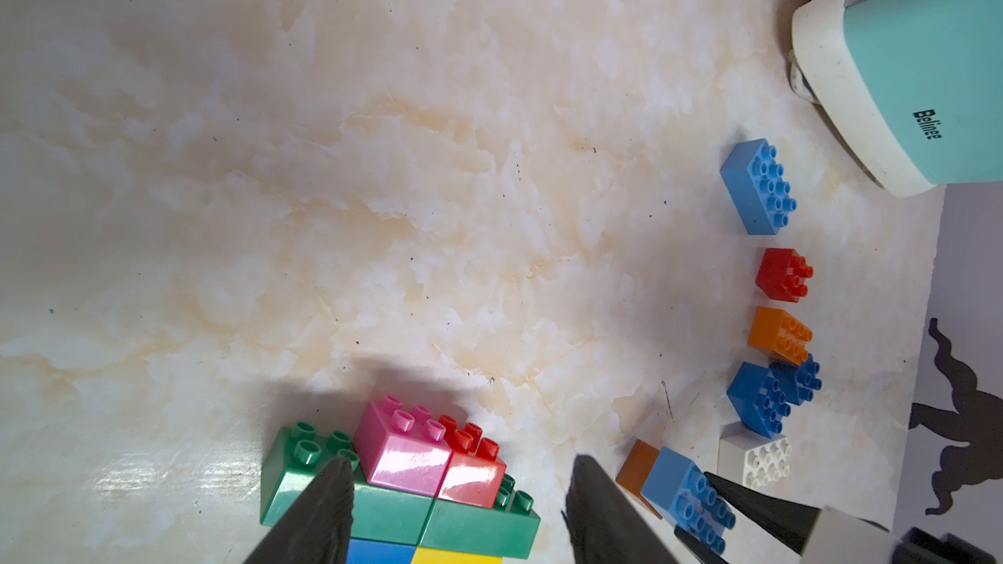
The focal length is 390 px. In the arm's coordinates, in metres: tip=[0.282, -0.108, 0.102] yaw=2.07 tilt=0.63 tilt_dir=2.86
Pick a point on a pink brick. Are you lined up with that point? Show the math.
Pink brick: at (408, 451)
Going straight down, the gripper lands at: (366, 375)
Gap right in the picture ≈ 0.010 m
Gap up in the picture ≈ -0.022 m
Picture right, in the arm's axes = (cos(yaw), sin(yaw)) = (cos(2.07), sin(2.07)) = (-0.479, 0.878)
Picture up, in the arm's axes = (-sin(yaw), cos(yaw)) = (-0.878, -0.479)
Move = gap right × picture right + gap up × picture up = 0.010 × (-0.479, 0.878) + (-0.022) × (-0.878, -0.479) = (0.015, 0.019) m
Goal = tip + move = (0.282, -0.108) + (0.015, 0.019) = (0.297, -0.089) m
Length of the move = √(0.015² + 0.019²) = 0.024 m
Lined up (within 0.02 m)? 0.024 ≥ 0.02, so no
